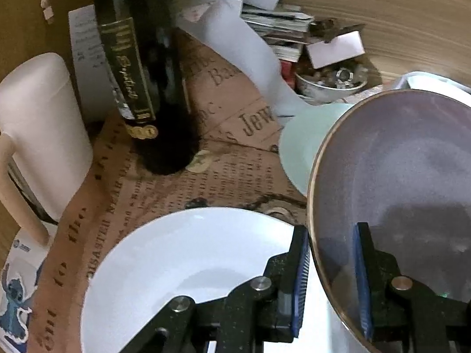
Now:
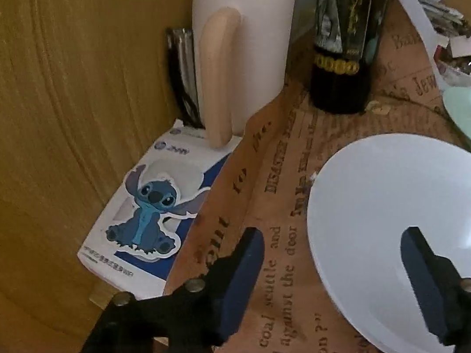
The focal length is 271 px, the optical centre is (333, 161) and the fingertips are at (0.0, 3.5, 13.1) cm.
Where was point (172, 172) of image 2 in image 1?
[20, 271]
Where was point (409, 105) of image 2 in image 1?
[236, 151]
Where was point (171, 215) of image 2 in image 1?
[22, 309]
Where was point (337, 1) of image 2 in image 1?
[112, 67]
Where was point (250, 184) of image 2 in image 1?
[72, 274]
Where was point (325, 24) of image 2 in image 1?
[113, 92]
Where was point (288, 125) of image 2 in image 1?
[113, 199]
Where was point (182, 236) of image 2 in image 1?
[27, 327]
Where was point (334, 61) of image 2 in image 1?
[133, 128]
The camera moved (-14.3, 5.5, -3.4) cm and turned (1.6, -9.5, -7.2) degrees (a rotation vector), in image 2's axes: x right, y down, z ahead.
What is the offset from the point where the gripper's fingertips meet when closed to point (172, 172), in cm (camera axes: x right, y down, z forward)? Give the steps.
Match in image 1: (20, 271)
Lens distortion: too large to triangulate
Depth by eye ~ 16.1 cm
Right of the camera ~ -11.0 cm
Down from the camera ~ 0.8 cm
From the fingertips = (right, down, depth) - fingertips = (-11.0, 0.8, 16.1) - (0.0, 3.5, 13.1) = (-11.0, -2.7, 3.0) cm
Between the fingers? no
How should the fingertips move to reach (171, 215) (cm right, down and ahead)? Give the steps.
Match in image 1: (22, 309)
Lens distortion: too large to triangulate
Depth by eye ~ 13.7 cm
Right of the camera ~ -9.6 cm
Down from the camera ~ 3.1 cm
From the fingertips = (right, down, depth) - fingertips = (-9.6, 3.1, 13.7) - (0.0, 3.5, 13.1) = (-9.6, -0.4, 0.6) cm
Between the fingers? no
